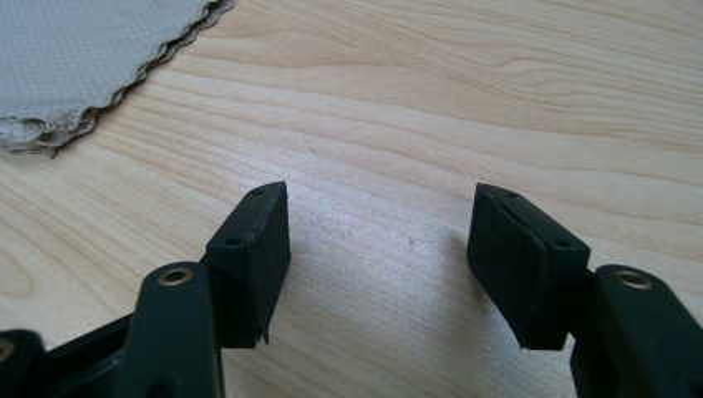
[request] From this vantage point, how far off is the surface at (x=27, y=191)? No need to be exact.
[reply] 5 inches
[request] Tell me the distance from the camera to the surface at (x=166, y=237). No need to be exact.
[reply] 4 inches
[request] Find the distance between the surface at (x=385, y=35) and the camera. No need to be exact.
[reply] 6 inches
